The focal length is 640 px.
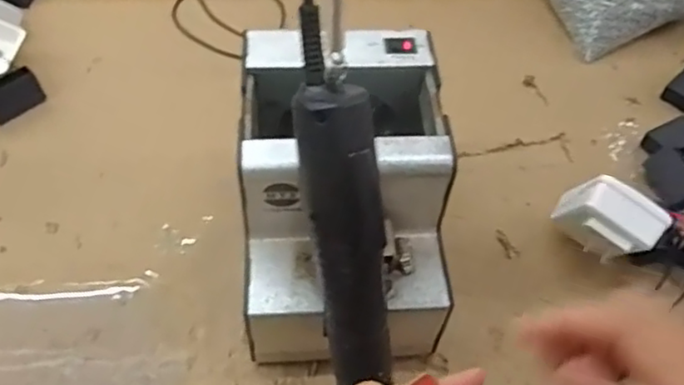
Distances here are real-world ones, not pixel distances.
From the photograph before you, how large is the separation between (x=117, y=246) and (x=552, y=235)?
0.34 m

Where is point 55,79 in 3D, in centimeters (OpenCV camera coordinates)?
(-26.0, -10.2, 57.9)

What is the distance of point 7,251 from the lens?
1.568ft

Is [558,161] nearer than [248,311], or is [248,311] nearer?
[248,311]

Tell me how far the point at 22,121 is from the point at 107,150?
83mm

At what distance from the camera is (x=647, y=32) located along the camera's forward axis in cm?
64.9

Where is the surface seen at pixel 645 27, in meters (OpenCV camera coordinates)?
(0.301, -0.163, 0.635)

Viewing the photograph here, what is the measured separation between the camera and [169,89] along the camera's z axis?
593 mm

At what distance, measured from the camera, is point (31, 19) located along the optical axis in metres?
0.62

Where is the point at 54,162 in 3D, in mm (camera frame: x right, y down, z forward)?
(-240, -25, 533)

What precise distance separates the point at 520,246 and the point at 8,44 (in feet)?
1.54

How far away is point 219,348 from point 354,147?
0.21 m

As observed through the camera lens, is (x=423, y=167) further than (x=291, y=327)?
No

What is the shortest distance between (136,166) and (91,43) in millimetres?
158

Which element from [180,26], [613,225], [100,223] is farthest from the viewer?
[180,26]

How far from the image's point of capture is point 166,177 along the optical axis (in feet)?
1.75

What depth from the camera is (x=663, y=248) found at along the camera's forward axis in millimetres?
470

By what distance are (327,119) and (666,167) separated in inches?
14.13

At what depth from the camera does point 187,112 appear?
581 mm

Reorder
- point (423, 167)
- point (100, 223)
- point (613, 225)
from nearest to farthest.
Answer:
point (423, 167)
point (613, 225)
point (100, 223)

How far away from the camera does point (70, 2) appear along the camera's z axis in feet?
2.12

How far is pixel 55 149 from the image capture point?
542 mm
